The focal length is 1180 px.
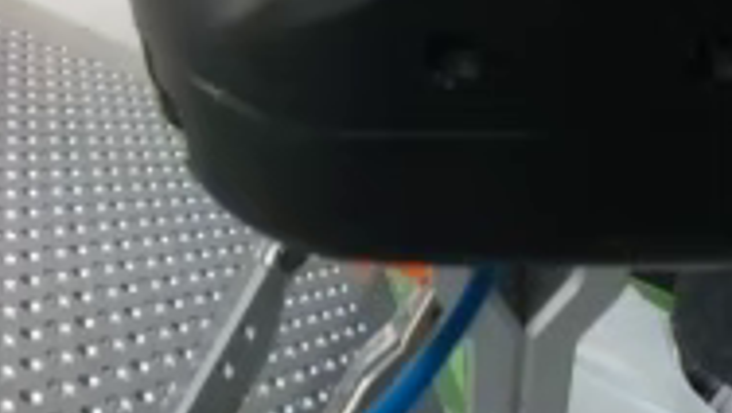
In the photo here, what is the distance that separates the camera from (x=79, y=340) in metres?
0.435

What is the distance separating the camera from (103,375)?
0.420 metres

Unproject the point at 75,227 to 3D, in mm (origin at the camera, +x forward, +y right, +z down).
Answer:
(518, -124, 10)

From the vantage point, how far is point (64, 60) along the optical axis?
2.327 feet

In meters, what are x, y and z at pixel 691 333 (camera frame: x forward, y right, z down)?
(0.886, 0.248, 0.096)

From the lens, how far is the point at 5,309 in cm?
43.1

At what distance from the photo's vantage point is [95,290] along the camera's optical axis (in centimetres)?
47.9

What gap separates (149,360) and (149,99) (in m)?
0.307

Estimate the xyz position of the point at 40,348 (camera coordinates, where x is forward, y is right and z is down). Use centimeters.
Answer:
(41.6, -11.3, 5.0)

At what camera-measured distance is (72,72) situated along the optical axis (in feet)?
2.290

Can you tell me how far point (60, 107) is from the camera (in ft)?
2.102

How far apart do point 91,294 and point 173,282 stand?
52 mm

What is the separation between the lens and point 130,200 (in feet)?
1.887

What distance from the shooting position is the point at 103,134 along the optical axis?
2.086ft
